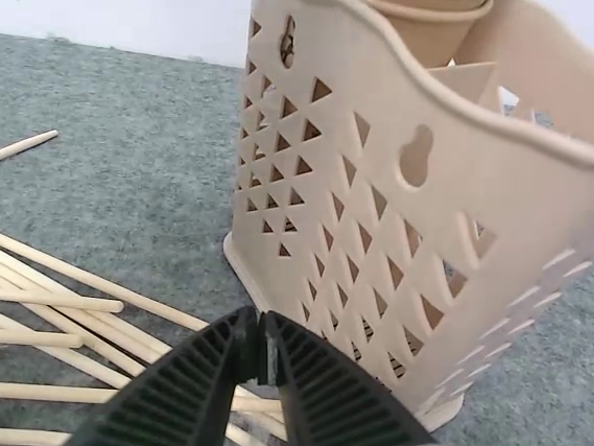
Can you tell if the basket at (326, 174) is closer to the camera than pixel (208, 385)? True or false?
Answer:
false
